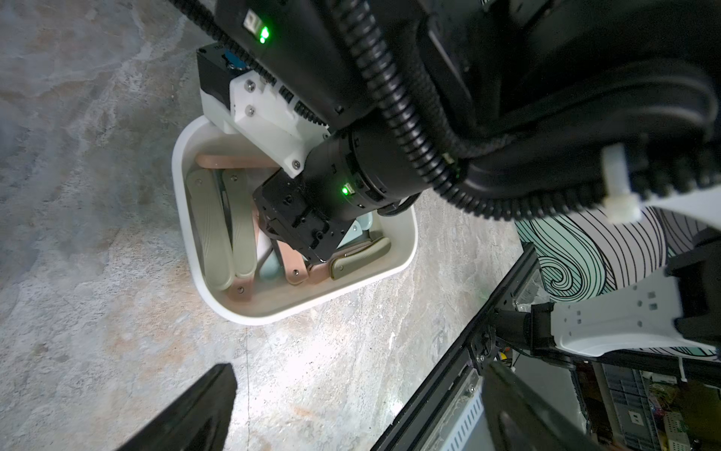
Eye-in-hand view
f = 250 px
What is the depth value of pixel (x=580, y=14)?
From where the picture was taken, pixel (x=580, y=14) is about 68mm away.
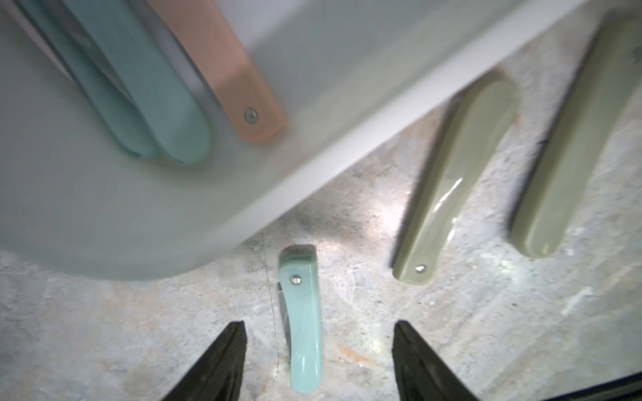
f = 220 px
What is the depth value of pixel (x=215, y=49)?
From where the picture was taken, pixel (x=215, y=49) is about 91mm away.
